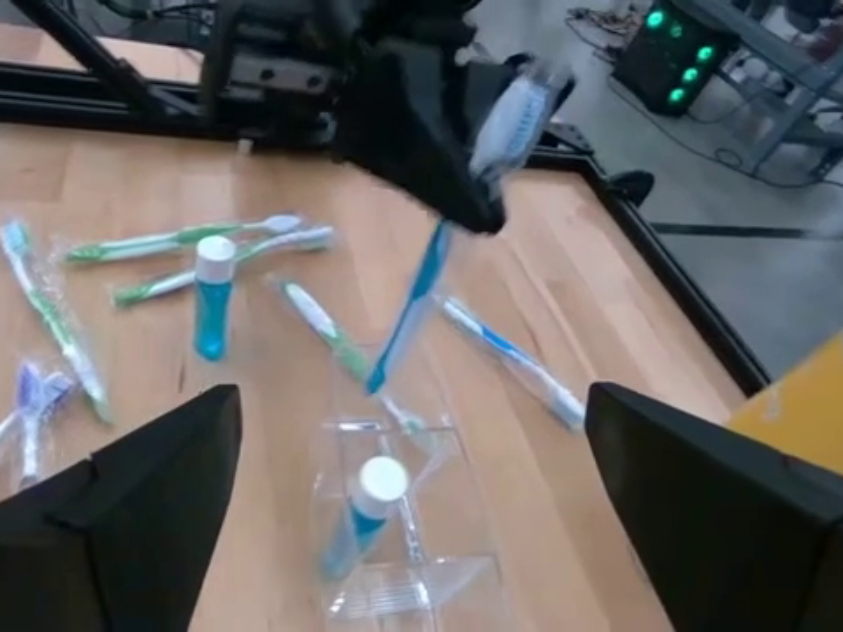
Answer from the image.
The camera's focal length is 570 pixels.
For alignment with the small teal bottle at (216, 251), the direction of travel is left.
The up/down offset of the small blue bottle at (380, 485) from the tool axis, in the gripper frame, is 10.9 centimetres down.
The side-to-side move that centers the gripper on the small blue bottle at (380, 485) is 0.5 centimetres left.
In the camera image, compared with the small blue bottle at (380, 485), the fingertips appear higher.
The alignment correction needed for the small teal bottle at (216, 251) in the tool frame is 10.1 centimetres left and 3.0 centimetres down.
